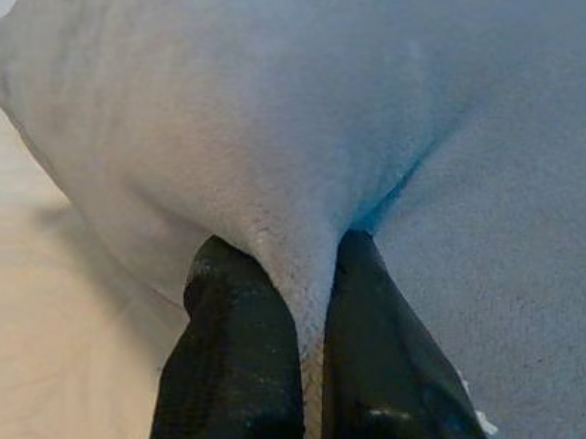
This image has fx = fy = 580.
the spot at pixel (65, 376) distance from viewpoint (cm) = 29.2
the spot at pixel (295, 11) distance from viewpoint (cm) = 10.0
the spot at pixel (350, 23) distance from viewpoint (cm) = 10.3
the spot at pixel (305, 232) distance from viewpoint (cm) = 7.6
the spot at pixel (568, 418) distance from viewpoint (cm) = 8.8
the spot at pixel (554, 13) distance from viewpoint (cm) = 12.9
